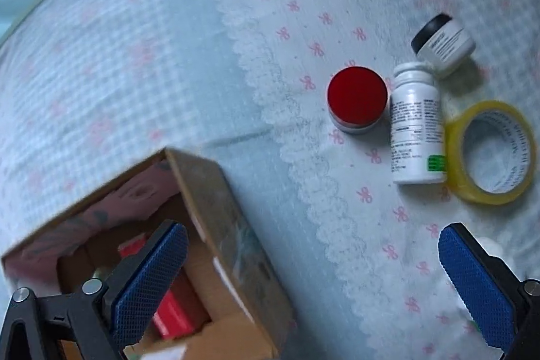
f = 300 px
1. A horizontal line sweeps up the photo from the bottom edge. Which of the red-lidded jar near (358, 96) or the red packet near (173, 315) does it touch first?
the red packet
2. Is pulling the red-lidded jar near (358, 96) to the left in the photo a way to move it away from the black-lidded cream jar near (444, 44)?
yes
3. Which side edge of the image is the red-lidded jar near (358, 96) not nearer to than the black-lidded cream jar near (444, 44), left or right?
right
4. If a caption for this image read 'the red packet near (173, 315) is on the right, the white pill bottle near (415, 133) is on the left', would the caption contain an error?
yes
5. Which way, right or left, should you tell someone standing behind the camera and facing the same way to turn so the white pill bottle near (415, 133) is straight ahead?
right
